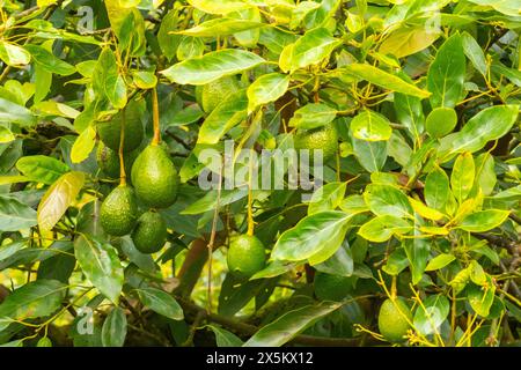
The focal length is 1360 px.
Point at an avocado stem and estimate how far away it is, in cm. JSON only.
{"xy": [120, 149], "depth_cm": 228.8}
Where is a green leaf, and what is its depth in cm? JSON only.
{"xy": [212, 66], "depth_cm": 205.1}
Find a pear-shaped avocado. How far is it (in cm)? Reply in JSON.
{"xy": [155, 177], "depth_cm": 223.0}
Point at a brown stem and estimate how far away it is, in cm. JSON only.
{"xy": [155, 118], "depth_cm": 228.2}
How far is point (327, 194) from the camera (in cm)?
221.6
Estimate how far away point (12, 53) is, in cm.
219.8
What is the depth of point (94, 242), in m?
2.383
